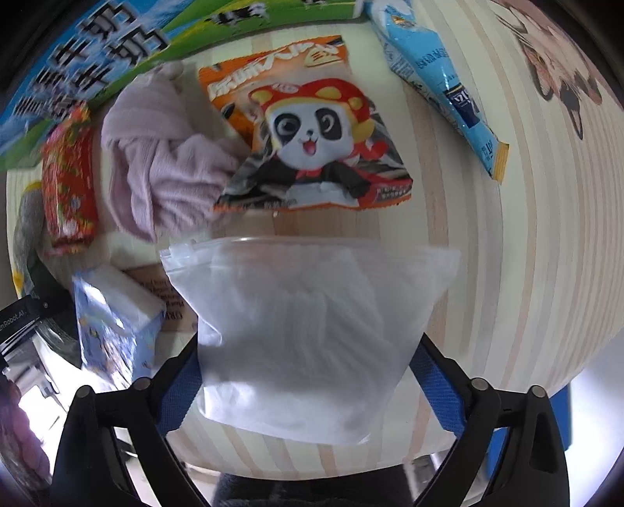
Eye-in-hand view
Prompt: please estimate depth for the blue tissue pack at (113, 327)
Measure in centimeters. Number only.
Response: 10.2

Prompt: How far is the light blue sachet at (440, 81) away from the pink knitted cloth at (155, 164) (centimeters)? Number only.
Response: 12.4

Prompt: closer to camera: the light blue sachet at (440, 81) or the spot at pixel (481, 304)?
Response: light blue sachet at (440, 81)

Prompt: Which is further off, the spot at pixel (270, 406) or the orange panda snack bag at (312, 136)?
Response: spot at pixel (270, 406)

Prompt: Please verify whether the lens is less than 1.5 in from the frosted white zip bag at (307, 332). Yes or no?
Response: No

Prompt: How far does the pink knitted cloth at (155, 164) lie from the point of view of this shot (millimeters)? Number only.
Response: 83

